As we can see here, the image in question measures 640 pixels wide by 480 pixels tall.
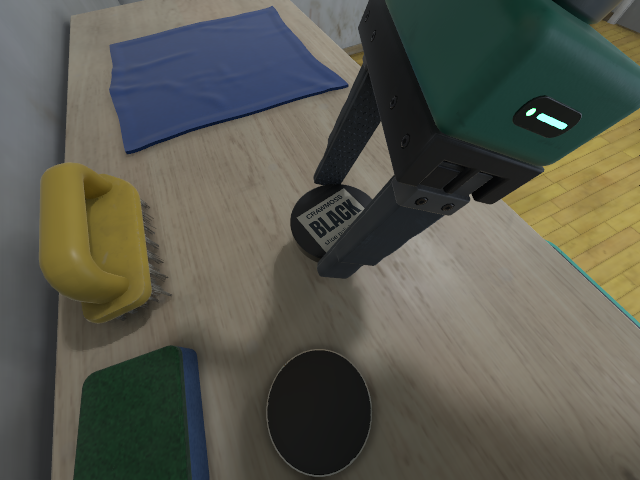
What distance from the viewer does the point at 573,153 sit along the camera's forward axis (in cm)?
137.4

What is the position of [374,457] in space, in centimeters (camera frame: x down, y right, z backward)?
(15.0, 3.8, -17.0)

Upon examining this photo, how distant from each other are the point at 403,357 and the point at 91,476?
0.214m

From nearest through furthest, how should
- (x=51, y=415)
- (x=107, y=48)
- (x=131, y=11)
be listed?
(x=51, y=415) → (x=107, y=48) → (x=131, y=11)

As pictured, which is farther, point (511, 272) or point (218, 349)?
point (511, 272)

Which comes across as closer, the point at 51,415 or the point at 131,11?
the point at 51,415

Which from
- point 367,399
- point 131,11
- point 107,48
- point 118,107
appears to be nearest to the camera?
point 367,399

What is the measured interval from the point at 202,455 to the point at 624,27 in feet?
12.060

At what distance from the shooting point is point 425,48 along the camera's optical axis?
0.249 ft

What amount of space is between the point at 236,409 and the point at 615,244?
166.4 cm

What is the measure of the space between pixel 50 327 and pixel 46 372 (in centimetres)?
4.1

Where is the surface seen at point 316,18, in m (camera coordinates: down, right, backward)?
(-1.486, -0.023, -1.658)

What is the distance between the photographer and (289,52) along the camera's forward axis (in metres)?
0.428

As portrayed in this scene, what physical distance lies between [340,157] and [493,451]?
23.6 centimetres

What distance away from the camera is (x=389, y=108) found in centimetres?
9.3

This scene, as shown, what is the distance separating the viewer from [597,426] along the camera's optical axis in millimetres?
174

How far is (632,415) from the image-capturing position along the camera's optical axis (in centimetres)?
17.7

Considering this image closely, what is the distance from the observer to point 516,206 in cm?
121.9

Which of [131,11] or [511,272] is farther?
[131,11]

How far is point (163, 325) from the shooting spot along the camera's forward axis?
218 mm

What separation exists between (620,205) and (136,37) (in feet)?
6.459

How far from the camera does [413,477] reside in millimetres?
165

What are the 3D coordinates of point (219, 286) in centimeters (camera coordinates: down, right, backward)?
(4.4, -9.5, -23.3)
